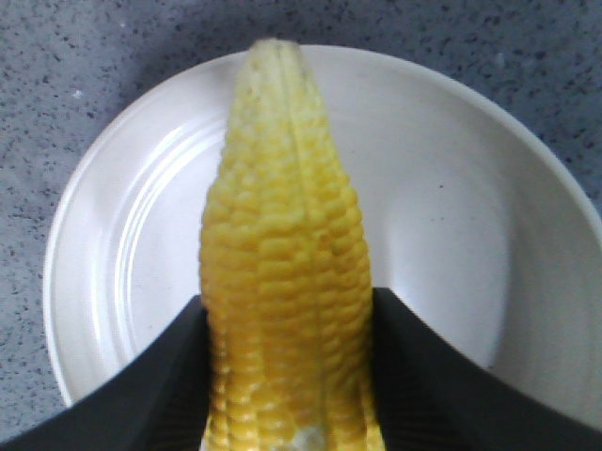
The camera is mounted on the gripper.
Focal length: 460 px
(1) What's the distance between the white round ceramic plate at (470, 179) and pixel (249, 235), in cm? Tell me briefly.
Solution: Approximately 7.8 centimetres.
(2) Need depth of the white round ceramic plate at (470, 179) from the camera. Answer in cm. Tell me briefly.
Solution: 13.9 centimetres.
(3) Between pixel (253, 241) and pixel (573, 360), which is further from where the shot was taken? Answer in a sentence.
Solution: My answer is pixel (573, 360).
(4) Which of pixel (249, 235) and pixel (424, 121) is at the front, depth-wise? Answer in a sentence.
Solution: That would be pixel (249, 235).
(5) Would you say pixel (278, 176) lies more than 20 centimetres from where the camera is? Yes or no?
Solution: No
(6) Please compute the straight-line distance between pixel (272, 393) and pixel (253, 241). Answer in cm. Tell me briefly.
Solution: Roughly 3.2 centimetres in a straight line.
(7) How far are pixel (15, 318) and pixel (278, 176) from each other, in cm? Tell me briefly.
Solution: Around 17.6 centimetres, point to point.
(8) At what distance from the camera does pixel (15, 318) appear, in cm? Answer in a sentence.
Solution: It's roughly 21.1 centimetres from the lens.
